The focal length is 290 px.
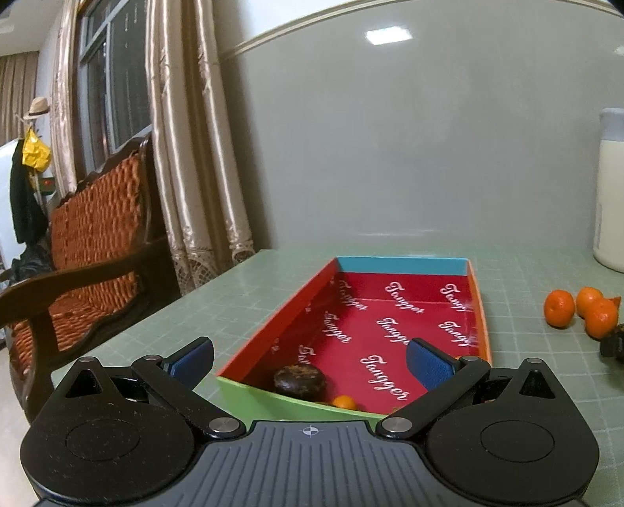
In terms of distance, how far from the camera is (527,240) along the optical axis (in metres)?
0.458

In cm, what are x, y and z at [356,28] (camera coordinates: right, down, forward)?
(9.4, -47.8, 48.5)

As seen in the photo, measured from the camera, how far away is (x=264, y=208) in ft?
2.403

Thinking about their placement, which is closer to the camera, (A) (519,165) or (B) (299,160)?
(A) (519,165)

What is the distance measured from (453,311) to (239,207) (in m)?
0.539

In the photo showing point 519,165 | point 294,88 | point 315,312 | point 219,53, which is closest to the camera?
point 315,312

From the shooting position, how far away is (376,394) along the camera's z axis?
0.209m

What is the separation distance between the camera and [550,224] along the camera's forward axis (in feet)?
1.391

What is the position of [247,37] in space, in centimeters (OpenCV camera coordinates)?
(-16.9, -58.1, 61.9)

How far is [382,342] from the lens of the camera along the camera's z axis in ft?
0.902

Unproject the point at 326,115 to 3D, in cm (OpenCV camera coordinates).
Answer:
(3.0, -29.7, 58.4)

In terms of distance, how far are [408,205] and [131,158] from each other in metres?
0.793

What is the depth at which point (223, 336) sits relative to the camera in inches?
12.94

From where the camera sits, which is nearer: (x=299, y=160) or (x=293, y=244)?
(x=299, y=160)

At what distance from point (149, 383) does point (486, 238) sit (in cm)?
58.2

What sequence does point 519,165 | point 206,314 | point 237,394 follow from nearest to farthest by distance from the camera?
1. point 237,394
2. point 206,314
3. point 519,165

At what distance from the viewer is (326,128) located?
0.593m

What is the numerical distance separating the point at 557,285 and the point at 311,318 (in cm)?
34.6

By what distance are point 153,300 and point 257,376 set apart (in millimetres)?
662

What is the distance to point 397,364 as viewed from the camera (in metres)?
0.240

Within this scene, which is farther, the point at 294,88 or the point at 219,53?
the point at 219,53

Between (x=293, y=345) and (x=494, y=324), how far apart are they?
21.5cm

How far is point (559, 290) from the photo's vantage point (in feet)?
0.752
